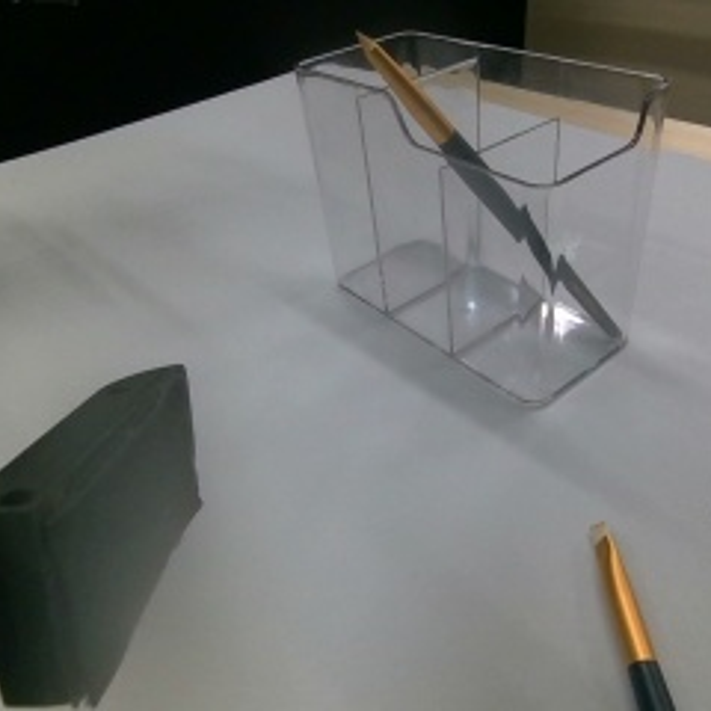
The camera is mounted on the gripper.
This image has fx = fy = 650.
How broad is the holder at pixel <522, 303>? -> roughly 13.0 centimeters
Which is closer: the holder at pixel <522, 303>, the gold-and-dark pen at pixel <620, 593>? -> the gold-and-dark pen
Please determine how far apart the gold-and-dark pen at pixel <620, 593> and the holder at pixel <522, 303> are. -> roughly 9.0 centimeters
